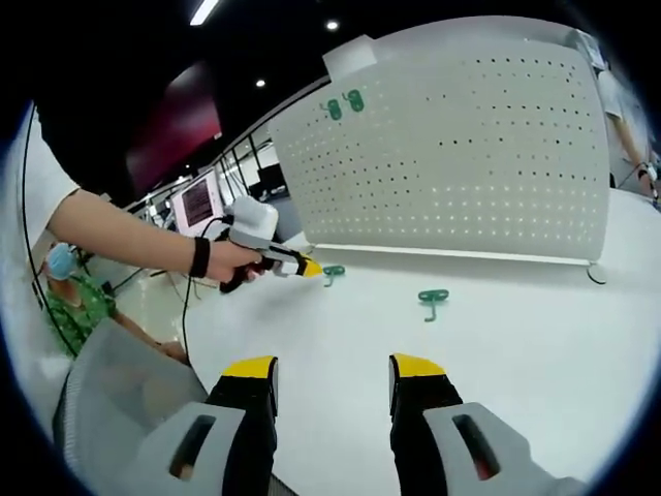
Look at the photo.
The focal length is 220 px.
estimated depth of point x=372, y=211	44 centimeters
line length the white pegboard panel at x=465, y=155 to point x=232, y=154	618 centimeters
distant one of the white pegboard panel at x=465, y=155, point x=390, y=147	Point x=390, y=147
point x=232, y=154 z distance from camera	503 centimeters
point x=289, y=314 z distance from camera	36 centimeters
